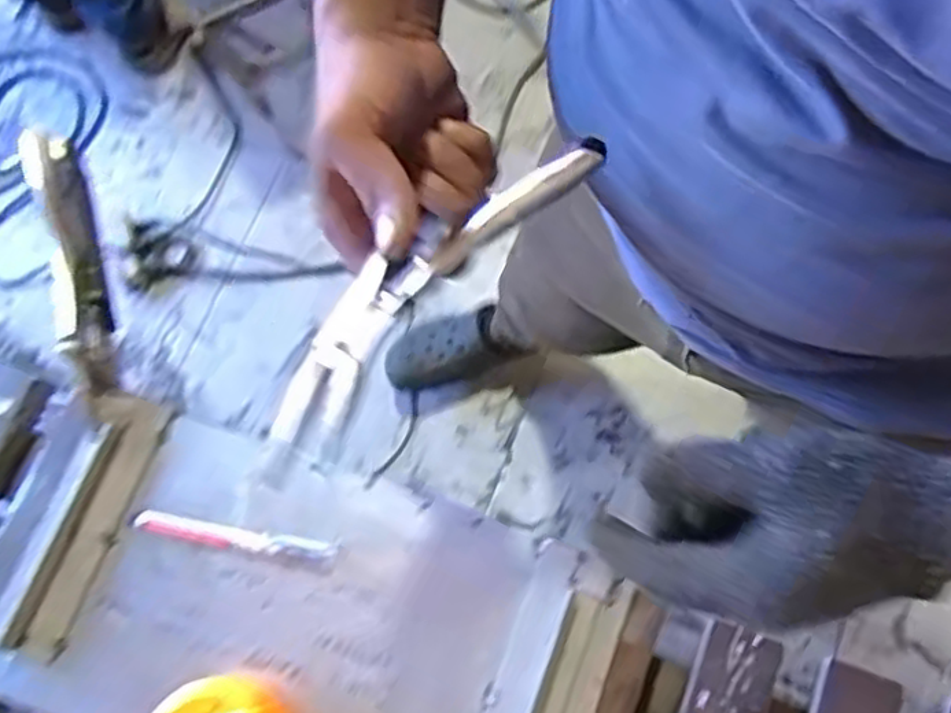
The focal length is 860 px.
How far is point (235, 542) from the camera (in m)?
0.545
